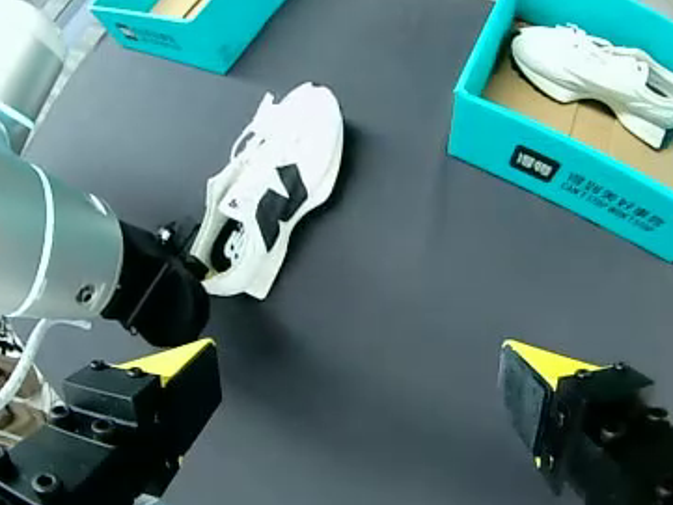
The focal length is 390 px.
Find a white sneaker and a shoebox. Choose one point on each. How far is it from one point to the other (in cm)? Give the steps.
White sneaker: pixel (280, 174), depth: about 44.5 cm
Shoebox: pixel (670, 198), depth: about 32.1 cm
Difference in the image plane: about 42.1 cm
Depth difference = 44.5 - 32.1 = 12.4 cm
Straight-line distance = sqrt(difference in the image plane^2 + depth difference^2) = sqrt(42.1^2 + 12.4^2) = 43.9 cm
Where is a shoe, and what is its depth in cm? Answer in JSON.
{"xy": [569, 64], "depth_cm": 45.8}
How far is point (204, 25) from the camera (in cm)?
52.8
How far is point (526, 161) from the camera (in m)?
0.427
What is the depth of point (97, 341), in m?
0.505
